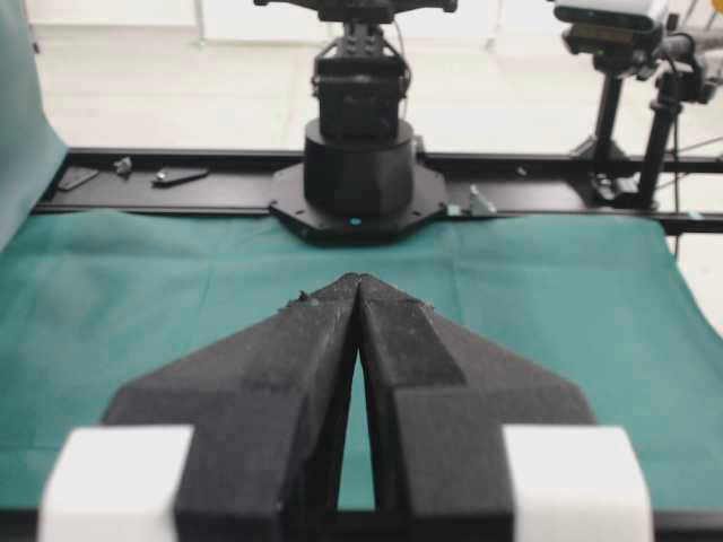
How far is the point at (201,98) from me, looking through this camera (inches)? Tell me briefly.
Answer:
I'd estimate 122.8 inches.
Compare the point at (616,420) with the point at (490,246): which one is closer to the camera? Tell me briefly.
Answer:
the point at (616,420)
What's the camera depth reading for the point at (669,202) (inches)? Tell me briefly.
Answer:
That's 33.2 inches.
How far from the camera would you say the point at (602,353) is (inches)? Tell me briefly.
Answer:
It's 23.1 inches away.
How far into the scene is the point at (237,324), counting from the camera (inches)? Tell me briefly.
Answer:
I'd estimate 24.3 inches.
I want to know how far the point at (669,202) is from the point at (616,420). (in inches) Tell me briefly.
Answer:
Somewhere around 16.2 inches.
